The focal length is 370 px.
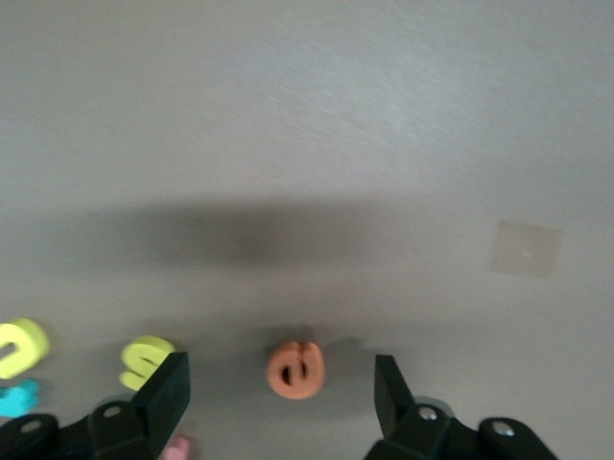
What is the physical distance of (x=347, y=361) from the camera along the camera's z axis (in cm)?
17.9

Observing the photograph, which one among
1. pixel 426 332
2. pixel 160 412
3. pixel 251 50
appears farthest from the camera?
pixel 426 332

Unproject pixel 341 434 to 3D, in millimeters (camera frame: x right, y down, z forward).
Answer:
(16, 102, 186)

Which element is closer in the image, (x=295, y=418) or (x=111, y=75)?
(x=111, y=75)

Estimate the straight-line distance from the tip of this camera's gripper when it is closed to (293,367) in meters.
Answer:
0.009

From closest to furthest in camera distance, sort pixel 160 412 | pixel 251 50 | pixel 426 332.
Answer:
pixel 160 412, pixel 251 50, pixel 426 332

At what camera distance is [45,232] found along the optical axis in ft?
0.554

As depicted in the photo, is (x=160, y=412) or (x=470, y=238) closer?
(x=160, y=412)

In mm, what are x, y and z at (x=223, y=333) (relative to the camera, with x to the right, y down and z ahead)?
(-41, 48, 177)

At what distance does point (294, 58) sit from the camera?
15.6 centimetres

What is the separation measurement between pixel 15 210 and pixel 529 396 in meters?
0.259

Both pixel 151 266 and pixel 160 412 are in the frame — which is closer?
pixel 160 412

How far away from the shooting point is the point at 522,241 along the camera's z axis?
169mm

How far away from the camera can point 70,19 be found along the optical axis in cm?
15.4

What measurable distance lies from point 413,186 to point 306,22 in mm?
83

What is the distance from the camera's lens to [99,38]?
0.155 metres

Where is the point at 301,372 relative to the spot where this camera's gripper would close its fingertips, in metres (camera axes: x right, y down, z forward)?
(0.007, 0.006, 0.010)

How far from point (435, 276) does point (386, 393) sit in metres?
0.065

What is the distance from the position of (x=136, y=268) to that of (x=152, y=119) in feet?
0.224

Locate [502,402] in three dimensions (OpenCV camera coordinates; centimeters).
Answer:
(9.5, 8.4, 18.2)

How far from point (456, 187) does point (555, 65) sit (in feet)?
0.214

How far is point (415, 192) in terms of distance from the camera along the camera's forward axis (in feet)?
0.542

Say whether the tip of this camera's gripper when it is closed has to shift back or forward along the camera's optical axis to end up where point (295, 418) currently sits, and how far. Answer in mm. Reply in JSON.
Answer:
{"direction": "forward", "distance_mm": 20}

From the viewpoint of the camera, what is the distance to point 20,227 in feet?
0.554

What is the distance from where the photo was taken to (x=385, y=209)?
0.167 metres

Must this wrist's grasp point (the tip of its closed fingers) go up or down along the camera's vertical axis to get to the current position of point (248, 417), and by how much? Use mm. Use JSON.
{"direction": "down", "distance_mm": 33}

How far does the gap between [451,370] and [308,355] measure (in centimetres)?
7.1
